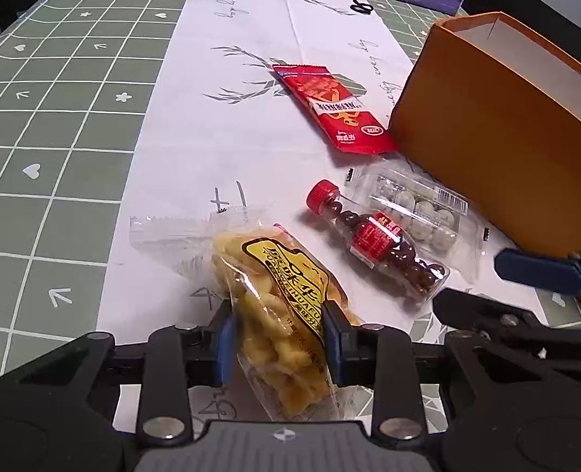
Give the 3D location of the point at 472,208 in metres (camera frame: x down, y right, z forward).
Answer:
(-0.021, 0.149, 0.306)

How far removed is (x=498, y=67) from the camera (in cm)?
23.4

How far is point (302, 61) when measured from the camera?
0.395 m

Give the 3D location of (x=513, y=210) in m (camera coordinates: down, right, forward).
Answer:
(-0.018, 0.174, 0.280)

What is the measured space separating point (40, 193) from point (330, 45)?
0.359 meters

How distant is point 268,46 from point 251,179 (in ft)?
0.699

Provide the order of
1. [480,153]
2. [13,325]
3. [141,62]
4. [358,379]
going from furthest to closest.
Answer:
1. [141,62]
2. [480,153]
3. [13,325]
4. [358,379]

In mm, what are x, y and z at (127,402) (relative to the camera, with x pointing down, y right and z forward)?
(77, -74, 163)

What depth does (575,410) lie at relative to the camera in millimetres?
56

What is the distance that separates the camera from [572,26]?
1.882 feet

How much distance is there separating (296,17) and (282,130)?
0.860 ft

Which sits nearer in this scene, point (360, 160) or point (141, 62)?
point (360, 160)

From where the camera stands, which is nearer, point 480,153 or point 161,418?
point 161,418

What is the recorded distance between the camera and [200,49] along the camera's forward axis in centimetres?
37.3

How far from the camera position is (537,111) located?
0.230 m

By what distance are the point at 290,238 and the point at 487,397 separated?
10.4cm

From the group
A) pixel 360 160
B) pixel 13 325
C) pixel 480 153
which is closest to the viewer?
pixel 13 325

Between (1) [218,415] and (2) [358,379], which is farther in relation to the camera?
(1) [218,415]

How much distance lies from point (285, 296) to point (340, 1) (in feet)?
1.939

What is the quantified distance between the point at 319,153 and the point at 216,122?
85 millimetres

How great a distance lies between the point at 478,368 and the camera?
0.260 feet

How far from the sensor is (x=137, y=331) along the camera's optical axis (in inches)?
7.49

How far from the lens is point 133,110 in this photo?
0.294 metres
